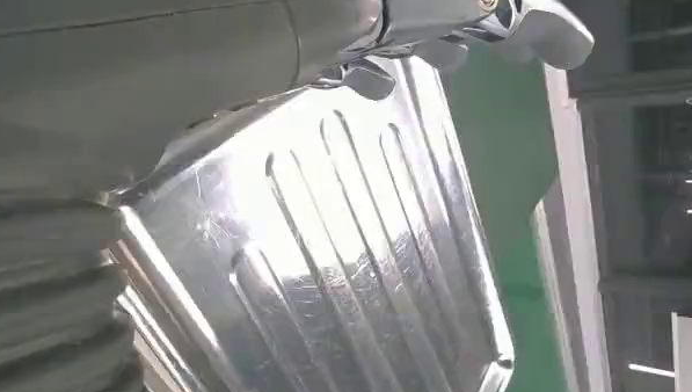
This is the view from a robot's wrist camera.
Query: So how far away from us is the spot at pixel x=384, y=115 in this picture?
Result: 12.0 in.
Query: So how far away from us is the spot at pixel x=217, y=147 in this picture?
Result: 8.6 in.
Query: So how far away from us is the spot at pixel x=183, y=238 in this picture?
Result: 8.2 in.
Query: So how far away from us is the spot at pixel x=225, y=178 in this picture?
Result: 8.8 in.
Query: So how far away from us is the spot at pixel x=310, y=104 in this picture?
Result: 10.3 in.
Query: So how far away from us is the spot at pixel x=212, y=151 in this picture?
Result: 8.6 in.
